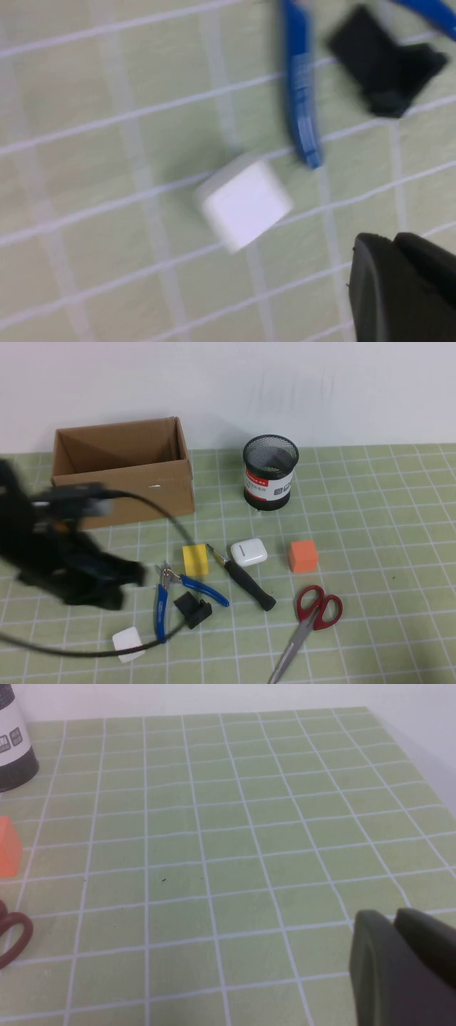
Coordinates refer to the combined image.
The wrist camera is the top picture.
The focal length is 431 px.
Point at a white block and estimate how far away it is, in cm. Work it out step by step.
Pixel: (244, 201)
Endpoints: (221, 169), (265, 231)
Span in the image = √((265 − 221)² + (231 − 169)²) = 76 px
Real span ≈ 4.0 cm
Depth = focal length × real span ÷ span in the image = 431 × 4.0 ÷ 76 = 22.7 cm
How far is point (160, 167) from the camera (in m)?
0.222
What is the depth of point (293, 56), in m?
0.224
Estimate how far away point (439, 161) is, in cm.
27.0
